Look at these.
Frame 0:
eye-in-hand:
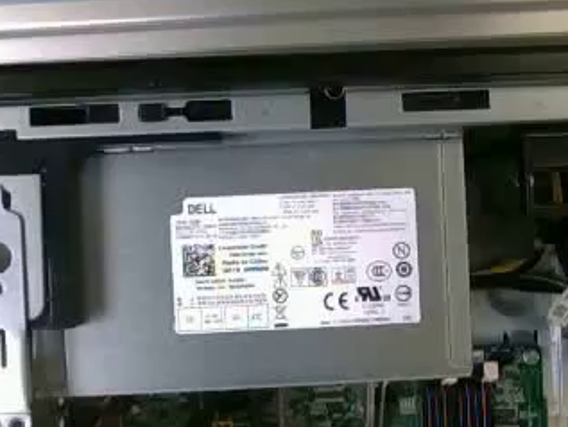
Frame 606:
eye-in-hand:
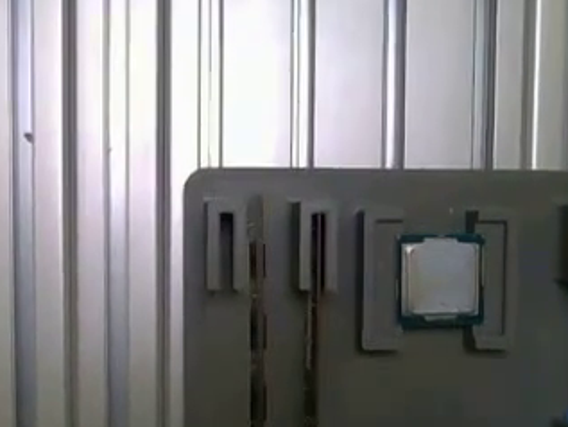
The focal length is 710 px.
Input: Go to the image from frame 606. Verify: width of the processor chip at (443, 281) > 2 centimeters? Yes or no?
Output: Yes
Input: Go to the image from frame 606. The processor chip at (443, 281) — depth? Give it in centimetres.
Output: 28.5
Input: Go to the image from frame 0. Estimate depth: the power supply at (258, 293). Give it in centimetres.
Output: 22.3
